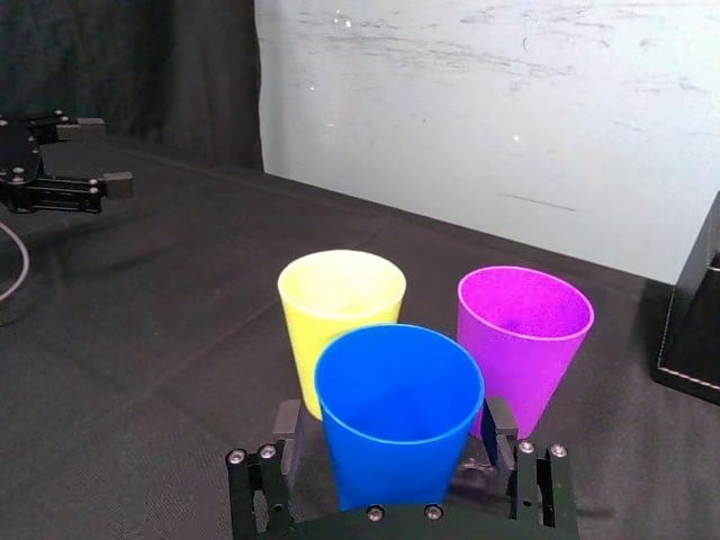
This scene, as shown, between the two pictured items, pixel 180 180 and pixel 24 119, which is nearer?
pixel 24 119

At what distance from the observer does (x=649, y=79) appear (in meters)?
0.54

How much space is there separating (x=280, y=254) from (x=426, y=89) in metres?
0.44

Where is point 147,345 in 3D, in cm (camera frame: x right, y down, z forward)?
(-14.7, 4.7, 29.9)

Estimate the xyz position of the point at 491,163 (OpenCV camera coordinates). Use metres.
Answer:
(0.199, -0.179, 0.696)

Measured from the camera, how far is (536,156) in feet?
2.14

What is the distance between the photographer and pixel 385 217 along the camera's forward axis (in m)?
0.49

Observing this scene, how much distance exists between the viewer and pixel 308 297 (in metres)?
0.25

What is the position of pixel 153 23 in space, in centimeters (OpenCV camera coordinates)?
(-34.8, -42.0, 72.5)

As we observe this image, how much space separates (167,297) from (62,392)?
0.346 ft

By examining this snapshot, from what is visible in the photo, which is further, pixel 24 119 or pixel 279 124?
pixel 279 124

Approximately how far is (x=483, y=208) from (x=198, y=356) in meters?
0.56

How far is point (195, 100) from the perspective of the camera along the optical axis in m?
0.82

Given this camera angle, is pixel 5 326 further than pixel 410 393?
Yes

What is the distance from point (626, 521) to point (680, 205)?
0.51m

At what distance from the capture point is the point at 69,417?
24.5 cm

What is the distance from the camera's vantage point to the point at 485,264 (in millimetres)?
410

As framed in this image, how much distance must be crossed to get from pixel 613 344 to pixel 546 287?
12.1cm

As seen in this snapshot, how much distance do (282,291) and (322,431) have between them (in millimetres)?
86

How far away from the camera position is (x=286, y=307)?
8.37 inches

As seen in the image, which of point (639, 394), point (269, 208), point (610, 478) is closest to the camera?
point (610, 478)

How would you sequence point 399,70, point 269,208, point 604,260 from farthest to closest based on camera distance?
point 399,70 → point 604,260 → point 269,208

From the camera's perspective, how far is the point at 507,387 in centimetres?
21.0
